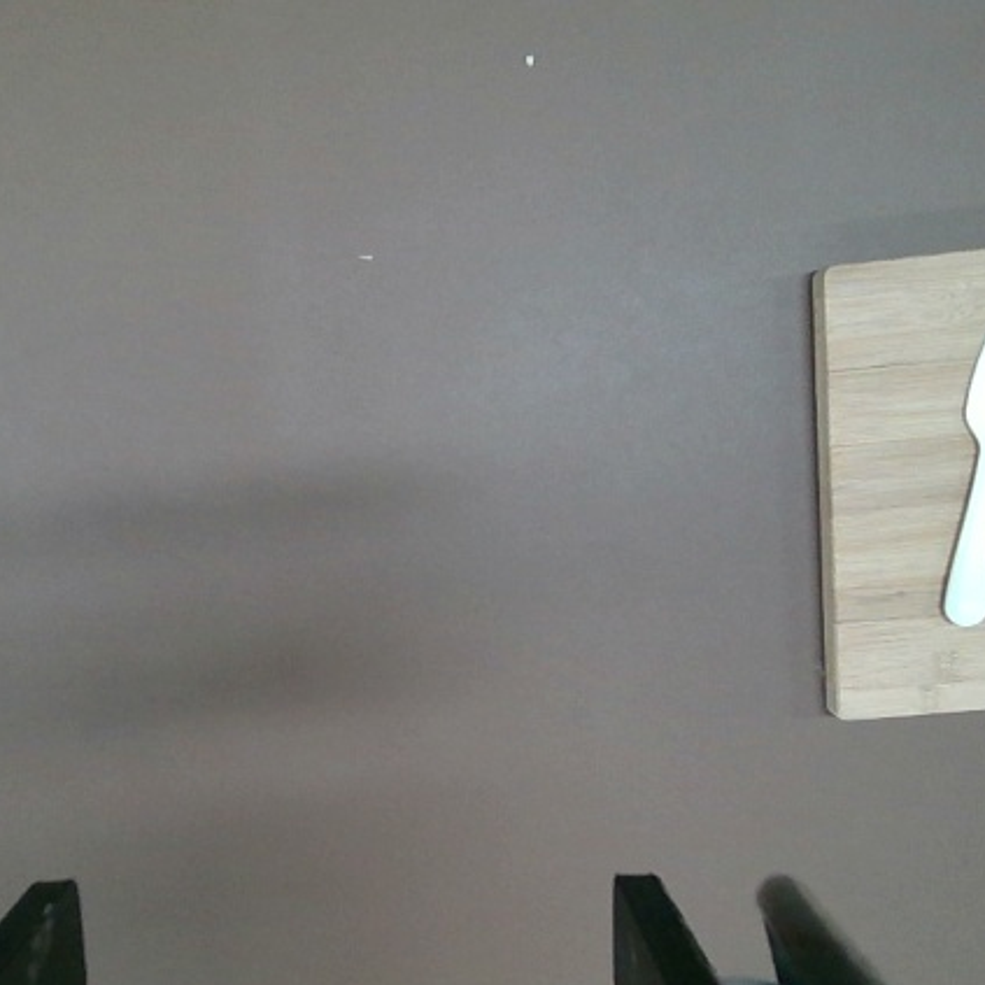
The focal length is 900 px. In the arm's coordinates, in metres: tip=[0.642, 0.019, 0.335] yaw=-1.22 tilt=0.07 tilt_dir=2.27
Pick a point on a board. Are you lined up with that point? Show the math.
Board: at (890, 511)
Spot straight below the gripper: (421, 585)
Offset right in the image ~ 0.243 m
Offset up in the image ~ 0.040 m
Image right, in the arm's axes = (cos(yaw), sin(yaw)) = (cos(-1.22), sin(-1.22)) = (0.344, -0.939)
Image up, in the arm's axes = (-sin(yaw), cos(yaw)) = (0.939, 0.344)
Move = offset right * image right + offset up * image up = 0.243 * (0.344, -0.939) + 0.040 * (0.939, 0.344) = (0.121, -0.214) m
New position = tip + move = (0.642, 0.019) + (0.121, -0.214) = (0.763, -0.195) m
Length of the move = sqrt(0.121**2 + (-0.214)**2) = 0.246 m
Lined up (within 0.02 m)? 0.246 >= 0.02, so no
